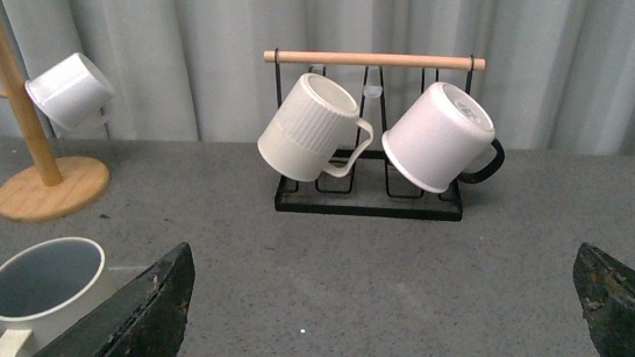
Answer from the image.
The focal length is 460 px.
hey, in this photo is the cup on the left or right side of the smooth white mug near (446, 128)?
left

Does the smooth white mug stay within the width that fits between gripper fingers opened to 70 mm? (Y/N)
N

